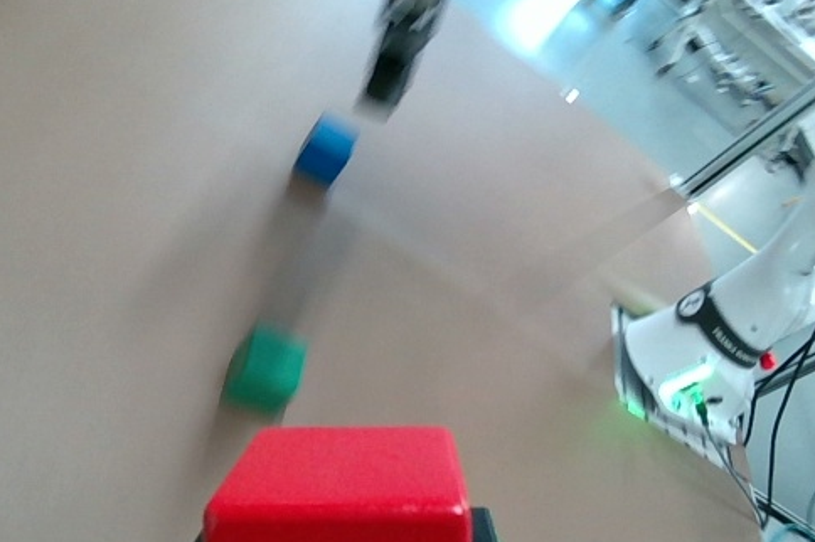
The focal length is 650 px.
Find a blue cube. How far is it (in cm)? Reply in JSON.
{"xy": [325, 150], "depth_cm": 75.7}
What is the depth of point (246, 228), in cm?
68.1
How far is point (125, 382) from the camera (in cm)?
51.4
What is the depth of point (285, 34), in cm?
93.7
